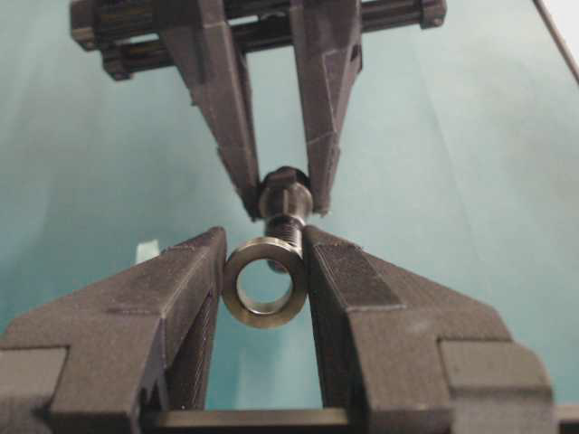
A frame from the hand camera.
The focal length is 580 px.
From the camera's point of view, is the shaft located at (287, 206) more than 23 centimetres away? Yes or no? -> No.
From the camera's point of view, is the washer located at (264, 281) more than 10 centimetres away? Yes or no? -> Yes.
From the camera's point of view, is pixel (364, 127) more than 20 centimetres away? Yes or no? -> Yes.
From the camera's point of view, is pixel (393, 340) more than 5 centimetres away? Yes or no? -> Yes.
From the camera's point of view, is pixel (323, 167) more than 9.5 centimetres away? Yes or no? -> Yes.
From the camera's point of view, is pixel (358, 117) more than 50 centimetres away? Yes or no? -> No.
